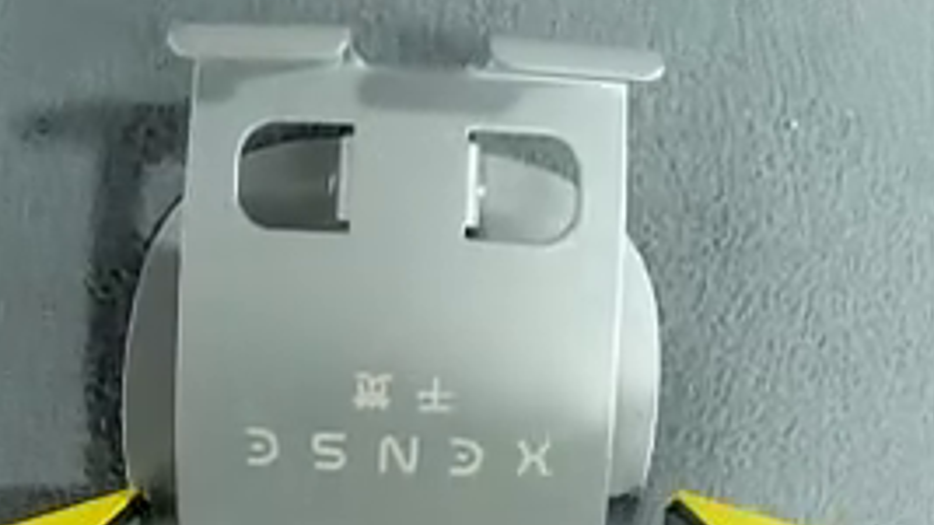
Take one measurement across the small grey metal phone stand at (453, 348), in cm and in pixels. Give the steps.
Real size ≈ 8.3 cm
Opposite edges: (130, 331), (658, 360)
Size in the image = sqrt((658 - 130)^2 + (360 - 331)^2) = 529 px
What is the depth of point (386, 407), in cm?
9.4
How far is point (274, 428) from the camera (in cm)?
9.3
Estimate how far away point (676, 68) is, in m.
0.115
